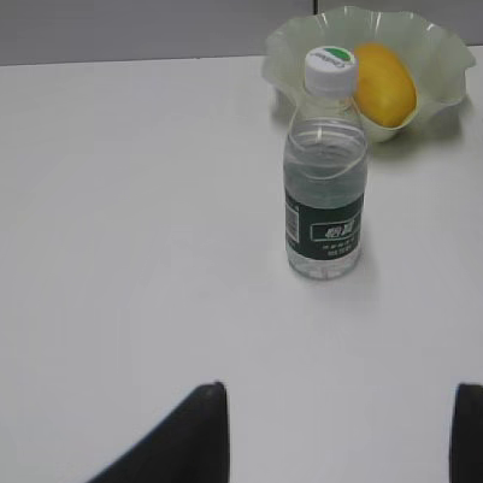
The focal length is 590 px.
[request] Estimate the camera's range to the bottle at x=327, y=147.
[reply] The bottle at x=327, y=147 sits about 37.9 centimetres away.
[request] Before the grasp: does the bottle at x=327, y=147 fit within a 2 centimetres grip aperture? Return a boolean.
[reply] false
